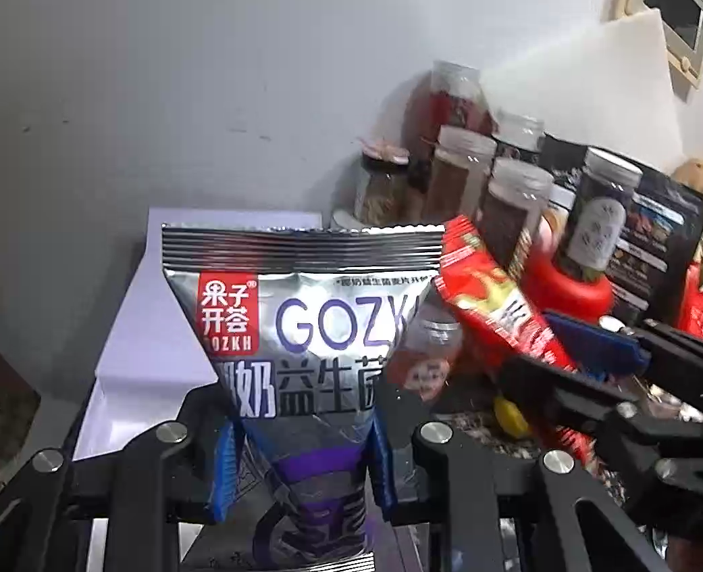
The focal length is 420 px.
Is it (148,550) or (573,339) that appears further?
(573,339)

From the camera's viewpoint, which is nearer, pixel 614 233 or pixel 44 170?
pixel 614 233

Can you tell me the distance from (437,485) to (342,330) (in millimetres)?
38

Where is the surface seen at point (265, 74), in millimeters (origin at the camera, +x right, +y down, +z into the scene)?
(-96, -245, 430)

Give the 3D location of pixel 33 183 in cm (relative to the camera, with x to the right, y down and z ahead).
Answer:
(-45.4, -13.9, 45.3)

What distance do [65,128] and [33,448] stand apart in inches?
20.26

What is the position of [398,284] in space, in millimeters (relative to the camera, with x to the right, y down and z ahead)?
(11, 0, 96)

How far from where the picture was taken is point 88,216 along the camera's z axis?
49.4 centimetres

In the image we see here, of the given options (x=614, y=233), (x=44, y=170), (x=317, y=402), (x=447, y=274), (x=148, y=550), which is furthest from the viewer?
(x=44, y=170)

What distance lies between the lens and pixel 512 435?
376 mm

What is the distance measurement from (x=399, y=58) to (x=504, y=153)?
0.17 metres

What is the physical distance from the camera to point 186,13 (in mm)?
374

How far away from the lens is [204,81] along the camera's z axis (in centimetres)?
42.4

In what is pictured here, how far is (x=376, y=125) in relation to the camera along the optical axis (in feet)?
1.57

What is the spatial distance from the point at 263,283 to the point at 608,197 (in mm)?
346

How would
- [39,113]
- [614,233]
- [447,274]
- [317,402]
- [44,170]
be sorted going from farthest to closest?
[44,170] → [39,113] → [614,233] → [447,274] → [317,402]

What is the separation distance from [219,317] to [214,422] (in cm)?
2.3

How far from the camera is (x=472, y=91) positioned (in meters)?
0.42

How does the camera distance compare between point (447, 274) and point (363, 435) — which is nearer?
point (363, 435)

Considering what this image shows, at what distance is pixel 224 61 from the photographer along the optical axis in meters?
0.41

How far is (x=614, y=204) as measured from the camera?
1.032ft

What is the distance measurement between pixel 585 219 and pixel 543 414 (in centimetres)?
27.4

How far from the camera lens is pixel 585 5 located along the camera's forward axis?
0.40 m
